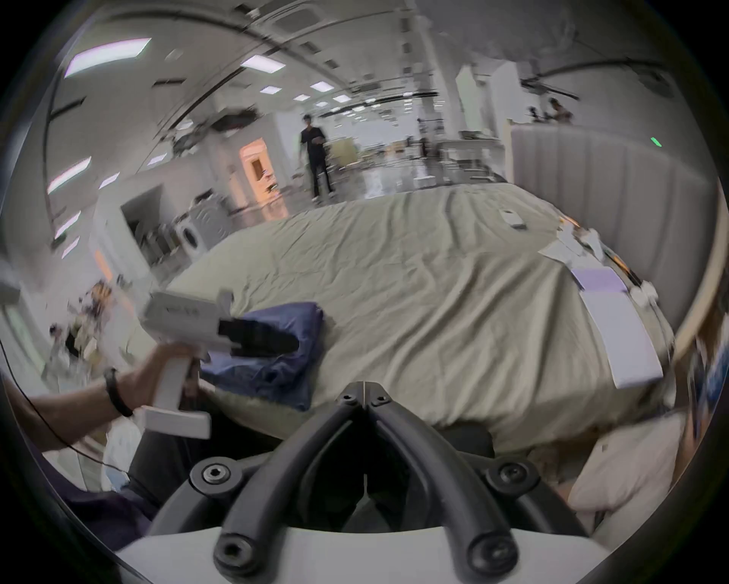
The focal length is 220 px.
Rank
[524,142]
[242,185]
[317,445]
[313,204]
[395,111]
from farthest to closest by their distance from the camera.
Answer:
[242,185] > [395,111] > [313,204] > [524,142] > [317,445]

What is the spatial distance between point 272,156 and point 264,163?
16.35 inches

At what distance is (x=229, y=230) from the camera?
2.652 m

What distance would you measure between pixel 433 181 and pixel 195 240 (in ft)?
11.731

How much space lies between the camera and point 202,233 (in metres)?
2.208

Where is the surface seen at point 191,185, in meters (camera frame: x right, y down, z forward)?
(-5.485, -3.376, 4.835)

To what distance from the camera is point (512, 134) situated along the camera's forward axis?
0.730 m

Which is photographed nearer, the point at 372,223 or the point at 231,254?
the point at 372,223

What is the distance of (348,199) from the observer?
3487mm

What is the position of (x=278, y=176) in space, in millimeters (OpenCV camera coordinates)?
(-2868, -3843, 6186)

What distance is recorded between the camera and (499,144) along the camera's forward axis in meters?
2.377

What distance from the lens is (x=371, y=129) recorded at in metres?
5.657

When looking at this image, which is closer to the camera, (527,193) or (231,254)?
(527,193)

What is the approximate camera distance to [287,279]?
1.896 feet

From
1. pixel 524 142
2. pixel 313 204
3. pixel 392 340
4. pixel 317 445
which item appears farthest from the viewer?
pixel 313 204

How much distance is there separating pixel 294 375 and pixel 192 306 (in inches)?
6.97

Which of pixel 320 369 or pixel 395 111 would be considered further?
pixel 395 111

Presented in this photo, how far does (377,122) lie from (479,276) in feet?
24.353

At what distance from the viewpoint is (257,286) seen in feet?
1.925

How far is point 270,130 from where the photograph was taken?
5.199 m

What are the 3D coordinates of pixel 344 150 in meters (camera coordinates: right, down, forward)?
(-0.622, -4.349, 5.714)

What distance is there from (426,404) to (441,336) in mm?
115

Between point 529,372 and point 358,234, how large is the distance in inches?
24.87
